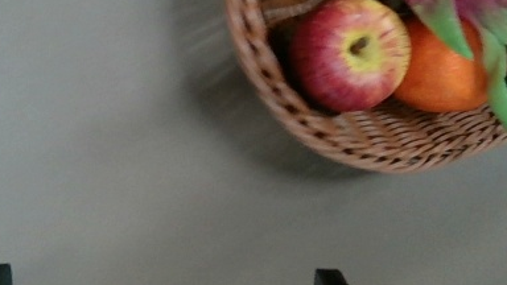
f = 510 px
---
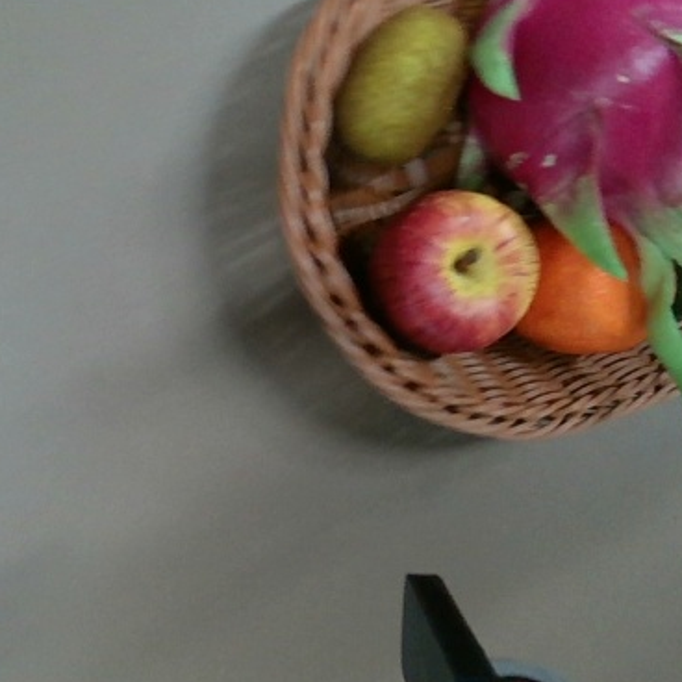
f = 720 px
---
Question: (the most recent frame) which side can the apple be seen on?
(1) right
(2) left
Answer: (1)

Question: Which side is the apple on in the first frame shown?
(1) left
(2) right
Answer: (2)

